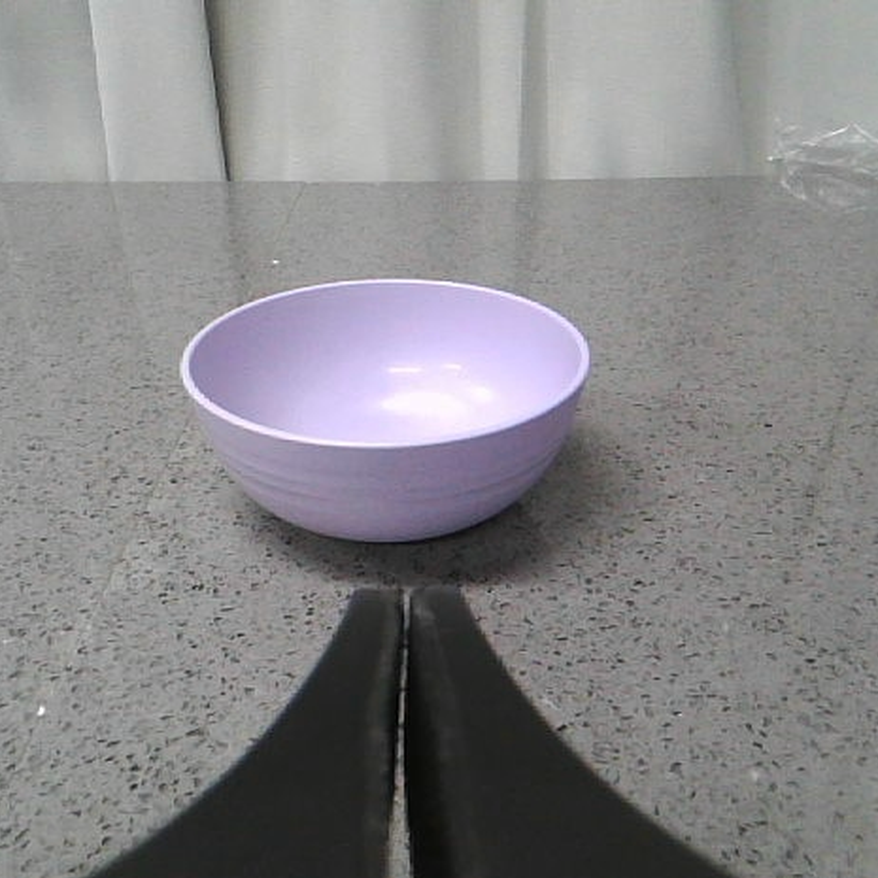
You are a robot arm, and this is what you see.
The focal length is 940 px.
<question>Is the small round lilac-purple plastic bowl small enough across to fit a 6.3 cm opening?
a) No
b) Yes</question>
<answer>a) No</answer>
